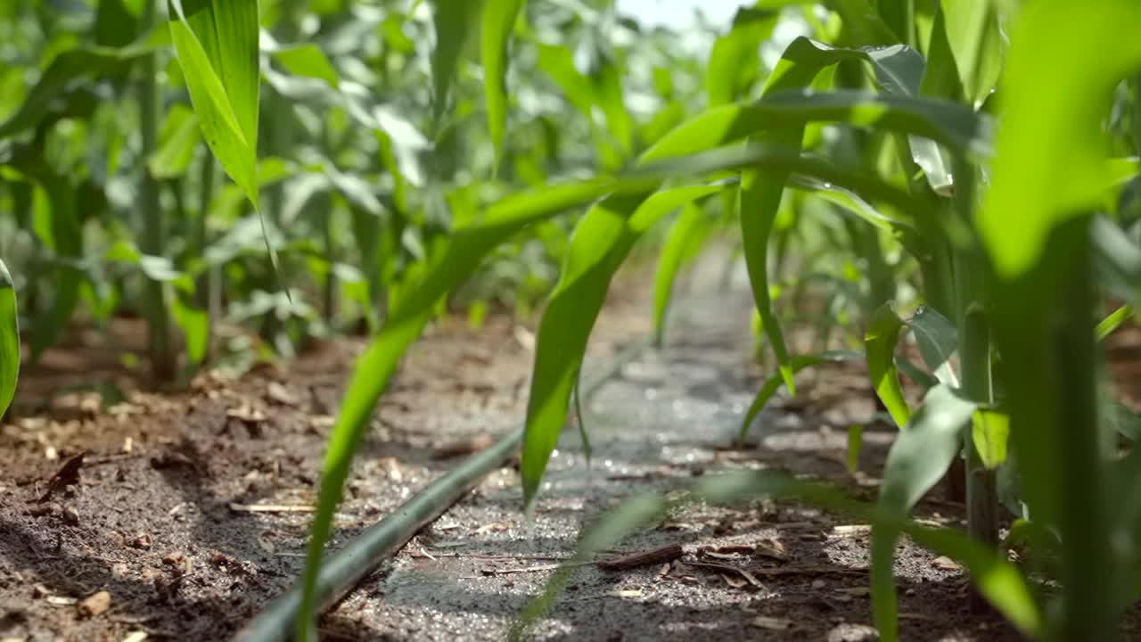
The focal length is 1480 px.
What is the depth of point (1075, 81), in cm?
50.2
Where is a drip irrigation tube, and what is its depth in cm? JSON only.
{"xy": [402, 522], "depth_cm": 90.3}
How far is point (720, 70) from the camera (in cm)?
98.4
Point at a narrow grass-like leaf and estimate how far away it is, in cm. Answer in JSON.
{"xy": [911, 486], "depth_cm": 62.1}
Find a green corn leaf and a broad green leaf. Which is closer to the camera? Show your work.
Green corn leaf: at (465, 264), depth ~ 59.3 cm
Broad green leaf: at (773, 182), depth ~ 74.1 cm
Depths: 59.3 < 74.1
Closer: green corn leaf
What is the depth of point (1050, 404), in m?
0.530
